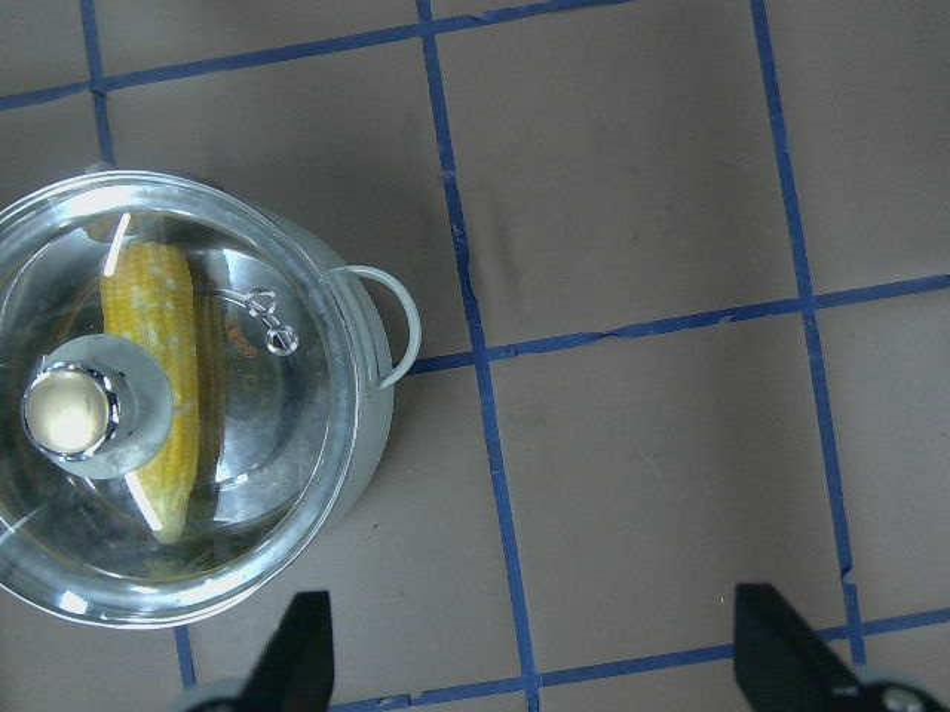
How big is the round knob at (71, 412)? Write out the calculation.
Real size ≈ 3.9 cm
Edge pixels: (24, 412), (110, 412)
Size in the image = 110 - 24 = 86 px
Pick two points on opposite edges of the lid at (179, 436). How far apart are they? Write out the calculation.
Real size ≈ 23.2 cm
Edge pixels: (179, 178), (179, 622)
Size in the image = 622 - 178 = 444 px
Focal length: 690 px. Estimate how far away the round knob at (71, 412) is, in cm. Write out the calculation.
Distance from the camera = focal length * real size / size in the image = 690 * 3.9 / 86 = 31.3 cm
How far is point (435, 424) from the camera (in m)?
0.494
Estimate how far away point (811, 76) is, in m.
0.490
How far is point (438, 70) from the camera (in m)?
0.493
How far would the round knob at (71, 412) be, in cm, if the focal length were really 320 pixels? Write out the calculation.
Distance from the camera = focal length * real size / size in the image = 320 * 3.9 / 86 = 14.5 cm
